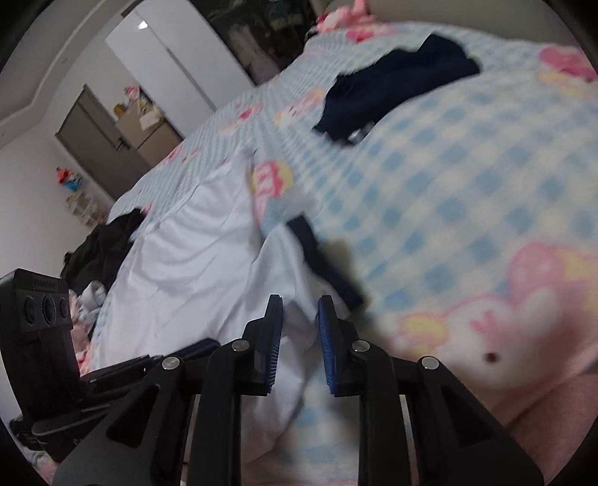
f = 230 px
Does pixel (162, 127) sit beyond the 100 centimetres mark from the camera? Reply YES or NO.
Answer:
YES
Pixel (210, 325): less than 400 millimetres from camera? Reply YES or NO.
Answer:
YES
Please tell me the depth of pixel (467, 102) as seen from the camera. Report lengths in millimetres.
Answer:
109 millimetres
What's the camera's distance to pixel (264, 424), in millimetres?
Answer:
119 millimetres
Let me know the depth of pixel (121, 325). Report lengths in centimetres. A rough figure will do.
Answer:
28 centimetres
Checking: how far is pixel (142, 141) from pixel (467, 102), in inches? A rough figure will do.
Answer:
94 inches
